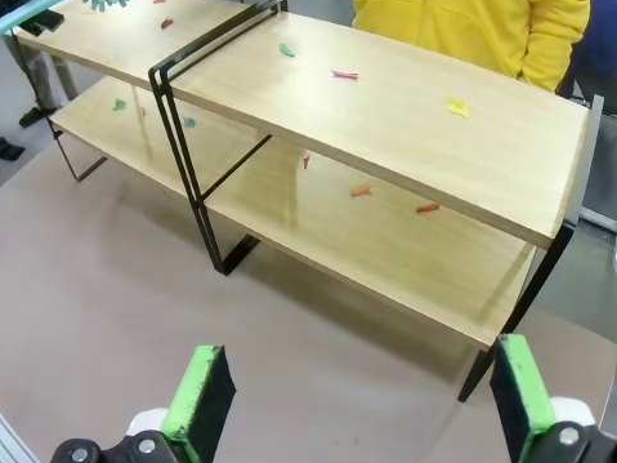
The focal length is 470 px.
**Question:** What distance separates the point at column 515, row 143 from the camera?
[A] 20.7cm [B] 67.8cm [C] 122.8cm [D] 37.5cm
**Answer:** [D] 37.5cm

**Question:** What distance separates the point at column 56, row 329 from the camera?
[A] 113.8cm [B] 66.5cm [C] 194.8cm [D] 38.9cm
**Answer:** [B] 66.5cm

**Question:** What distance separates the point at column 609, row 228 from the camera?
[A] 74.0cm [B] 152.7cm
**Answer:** [B] 152.7cm

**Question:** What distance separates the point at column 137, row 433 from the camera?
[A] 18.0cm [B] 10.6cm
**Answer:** [B] 10.6cm

